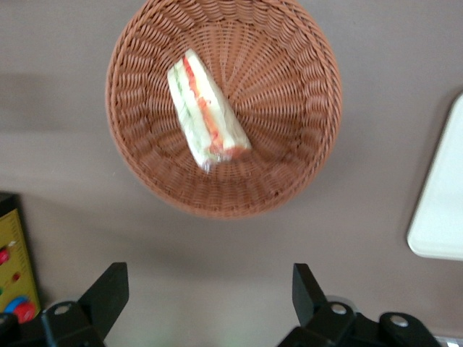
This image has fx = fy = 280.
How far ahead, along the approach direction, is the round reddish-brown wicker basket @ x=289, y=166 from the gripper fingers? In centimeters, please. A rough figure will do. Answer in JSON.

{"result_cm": 24}

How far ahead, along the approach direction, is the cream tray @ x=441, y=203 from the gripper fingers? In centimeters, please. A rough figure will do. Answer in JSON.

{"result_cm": 26}

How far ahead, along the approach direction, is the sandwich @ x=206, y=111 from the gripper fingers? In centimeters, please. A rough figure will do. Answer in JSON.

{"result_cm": 16}

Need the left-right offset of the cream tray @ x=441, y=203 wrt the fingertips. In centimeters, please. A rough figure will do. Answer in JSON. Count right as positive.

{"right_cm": 33}

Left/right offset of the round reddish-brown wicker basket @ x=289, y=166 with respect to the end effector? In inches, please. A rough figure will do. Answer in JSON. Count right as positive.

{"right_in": 4}

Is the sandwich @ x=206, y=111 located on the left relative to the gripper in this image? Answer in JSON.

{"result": true}

